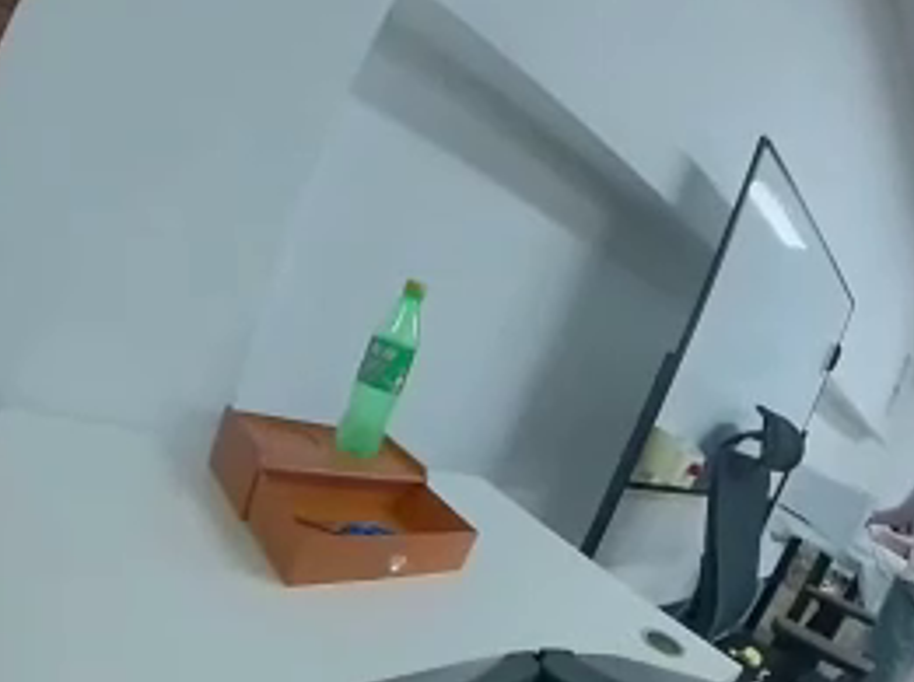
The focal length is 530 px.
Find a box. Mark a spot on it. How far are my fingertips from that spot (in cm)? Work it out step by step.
Where the fingertips would meet: at (559, 644), depth ~ 11.0 cm
Box: at (281, 473), depth ~ 53.7 cm
Ahead = object depth - fingertip depth = 53.7 - 11.0 = 42.7 cm
Right of the fingertips ~ -26.7 cm
Down from the fingertips ~ 2.4 cm
Distance = sqrt(ahead**2 + right**2 + down**2) = sqrt(42.7**2 + (-26.7)**2 + 2.4**2) = 50.4 cm
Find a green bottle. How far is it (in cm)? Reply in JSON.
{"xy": [390, 354], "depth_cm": 64.2}
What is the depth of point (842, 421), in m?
3.238
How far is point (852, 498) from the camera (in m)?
2.159
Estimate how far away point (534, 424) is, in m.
1.359
